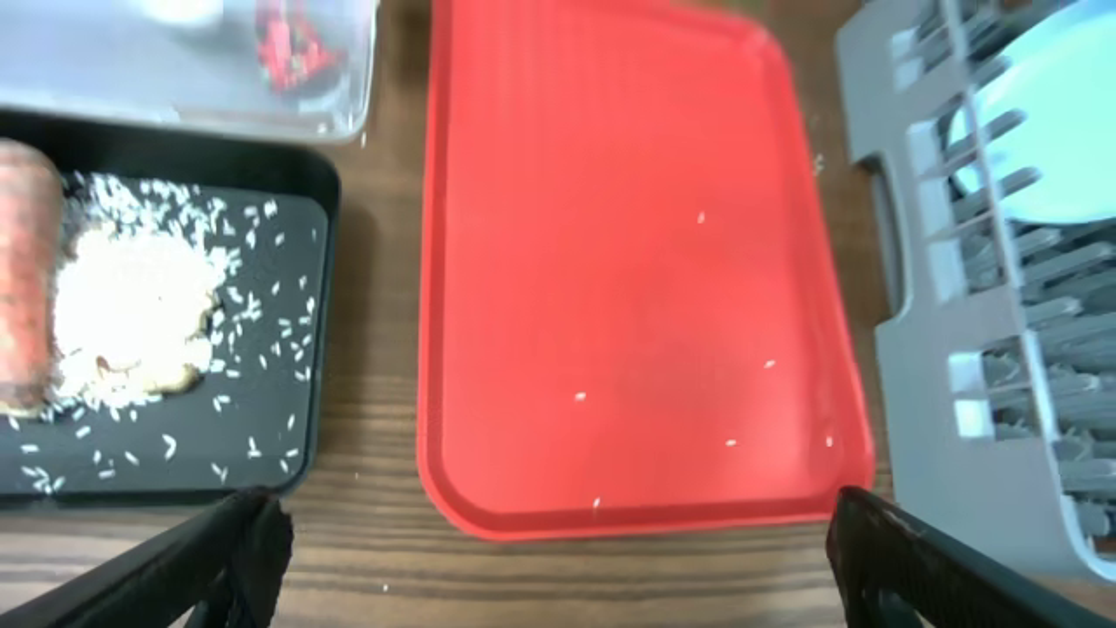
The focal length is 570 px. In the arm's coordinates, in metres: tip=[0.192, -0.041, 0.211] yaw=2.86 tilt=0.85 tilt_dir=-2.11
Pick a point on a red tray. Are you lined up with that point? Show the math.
Red tray: at (640, 403)
Where the gripper would land if it went straight down: (437, 520)
Gap right in the picture ≈ 0.119 m
Gap up in the picture ≈ 0.071 m
Picture right, in the arm's axes = (cos(yaw), sin(yaw)) = (cos(2.86), sin(2.86)) = (-0.961, 0.278)
Picture up, in the arm's axes = (-sin(yaw), cos(yaw)) = (-0.278, -0.961)
Move = gap right · picture right + gap up · picture up = 0.119 · (-0.961, 0.278) + 0.071 · (-0.278, -0.961) = (-0.134, -0.035) m
Target = tip + move = (0.192, -0.041) + (-0.134, -0.035) = (0.058, -0.076) m
Length of the move = √((-0.134)² + (-0.035)²) = 0.138 m
Lined up (within 0.02 m)? 0.138 ≥ 0.02, so no
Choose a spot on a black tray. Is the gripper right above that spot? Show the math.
Black tray: at (246, 173)
Where the gripper would land if it went straight down: (437, 520)
Gap right in the picture ≈ -0.122 m
Gap up in the picture ≈ 0.180 m
Picture right, in the arm's axes = (cos(yaw), sin(yaw)) = (cos(2.86), sin(2.86)) = (-0.961, 0.278)
Picture up, in the arm's axes = (-sin(yaw), cos(yaw)) = (-0.278, -0.961)
Move = gap right · picture right + gap up · picture up = -0.122 · (-0.961, 0.278) + 0.180 · (-0.278, -0.961) = (0.067, -0.207) m
Target = tip + move = (0.192, -0.041) + (0.067, -0.207) = (0.259, -0.248) m
Length of the move = √(0.067² + (-0.207)²) = 0.218 m
Lined up (within 0.02 m)? 0.218 ≥ 0.02, so no
